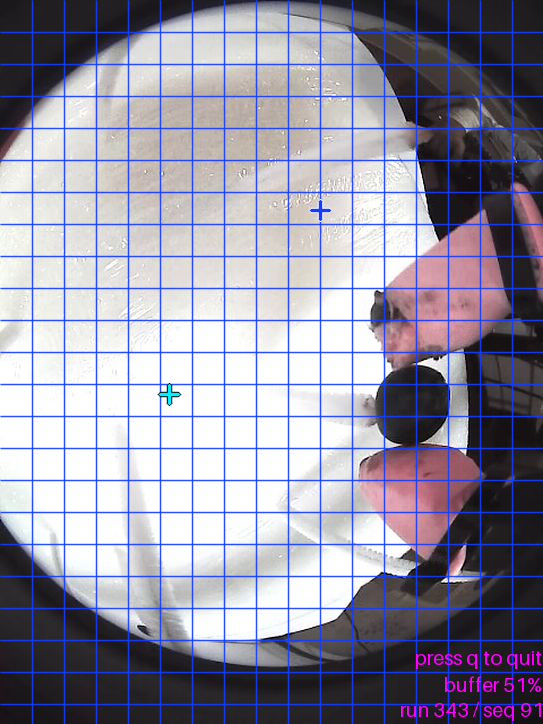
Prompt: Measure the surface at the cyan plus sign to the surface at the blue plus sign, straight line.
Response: Roughly 11.0 cm in a straight line.

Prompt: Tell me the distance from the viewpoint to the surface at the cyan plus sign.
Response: It's roughly 18.3 cm from the lens.

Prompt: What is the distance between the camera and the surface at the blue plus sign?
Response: The surface at the blue plus sign sits about 18.0 cm away.

